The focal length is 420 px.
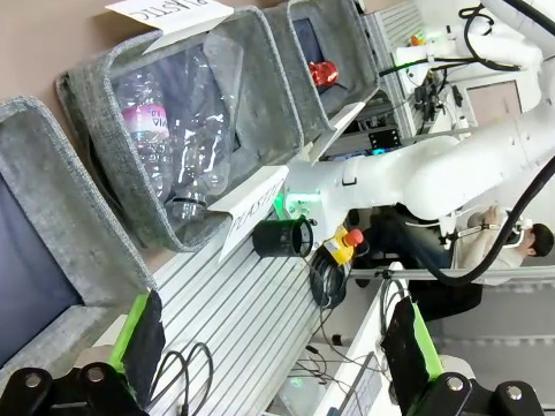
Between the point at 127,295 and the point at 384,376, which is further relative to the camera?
the point at 384,376

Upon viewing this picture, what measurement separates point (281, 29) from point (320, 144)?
21.9cm

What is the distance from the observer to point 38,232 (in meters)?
0.36

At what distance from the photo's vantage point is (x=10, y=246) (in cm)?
34.0

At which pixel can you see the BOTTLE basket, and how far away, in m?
[51,126], 0.296 m

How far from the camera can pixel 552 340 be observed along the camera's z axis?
2.08m

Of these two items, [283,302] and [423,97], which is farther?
[423,97]

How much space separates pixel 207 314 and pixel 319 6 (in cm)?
66.0

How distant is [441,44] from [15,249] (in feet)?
5.90

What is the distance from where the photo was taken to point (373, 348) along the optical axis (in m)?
1.06

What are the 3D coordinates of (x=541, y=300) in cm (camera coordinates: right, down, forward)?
(173.6, 59.4, 231.0)

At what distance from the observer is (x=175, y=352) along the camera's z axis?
2.210 ft

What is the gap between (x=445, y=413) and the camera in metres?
0.09

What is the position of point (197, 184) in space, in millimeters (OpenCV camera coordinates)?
(-103, -30, 534)

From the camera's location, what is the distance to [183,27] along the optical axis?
409 millimetres

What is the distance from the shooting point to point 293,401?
102.1cm

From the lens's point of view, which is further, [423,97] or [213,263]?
[423,97]

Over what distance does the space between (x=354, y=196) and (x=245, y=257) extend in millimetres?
263
